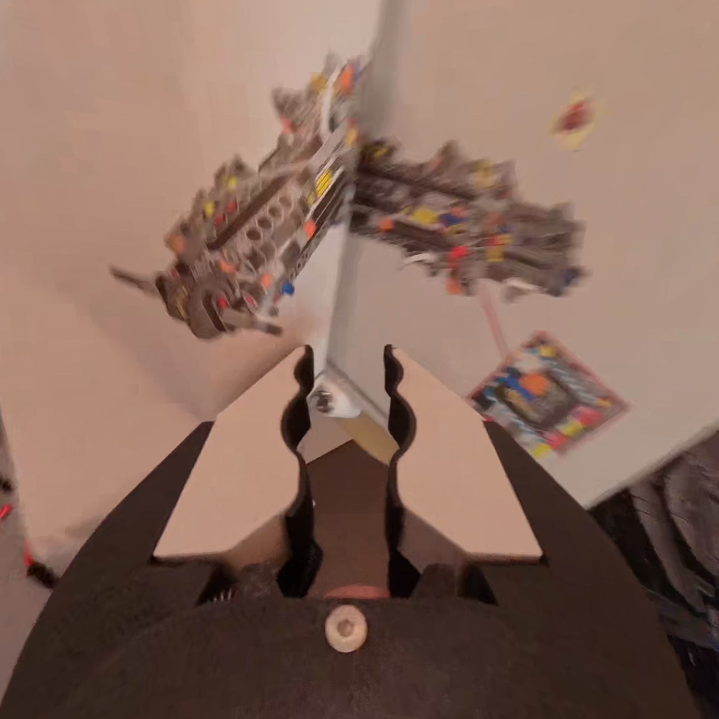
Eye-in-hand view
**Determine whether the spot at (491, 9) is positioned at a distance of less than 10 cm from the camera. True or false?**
false

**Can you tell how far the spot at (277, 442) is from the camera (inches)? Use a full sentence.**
From where the picture was taken, the spot at (277, 442) is about 3.3 in away.

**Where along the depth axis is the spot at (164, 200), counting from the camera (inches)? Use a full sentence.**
The distance between the lens and the spot at (164, 200) is 5.7 in.

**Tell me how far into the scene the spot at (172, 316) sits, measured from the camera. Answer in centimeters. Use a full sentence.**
From the lens, the spot at (172, 316) is about 13.3 cm away.

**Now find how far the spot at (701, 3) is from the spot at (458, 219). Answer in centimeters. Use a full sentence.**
The actual distance between the spot at (458, 219) and the spot at (701, 3) is close to 9.3 cm.

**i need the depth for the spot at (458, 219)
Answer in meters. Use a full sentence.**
Relative to the camera, the spot at (458, 219) sits at a depth of 0.155 m.

